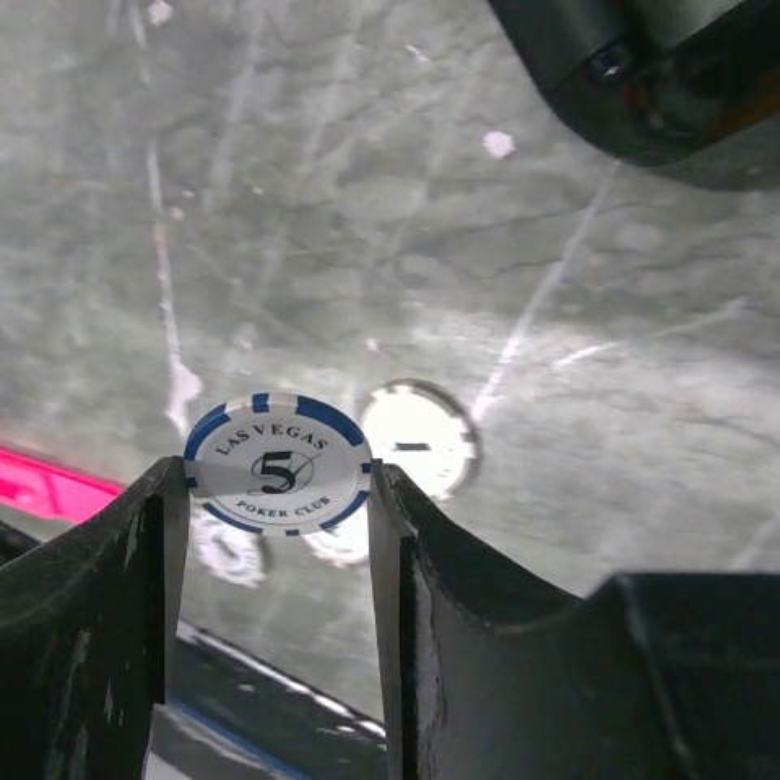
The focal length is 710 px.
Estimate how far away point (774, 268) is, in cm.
15.0
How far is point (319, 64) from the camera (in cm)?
18.9
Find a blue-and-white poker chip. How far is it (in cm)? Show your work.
Position in the image: (277, 450)
Opposite edges: (186, 464), (371, 464)
Apparent span = 371 - 186 = 185 px
True span ≈ 3.8 cm
Distance from the camera = focal length × true span / apparent span = 710 × 3.8 / 185 = 14.6 cm
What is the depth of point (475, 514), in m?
0.218
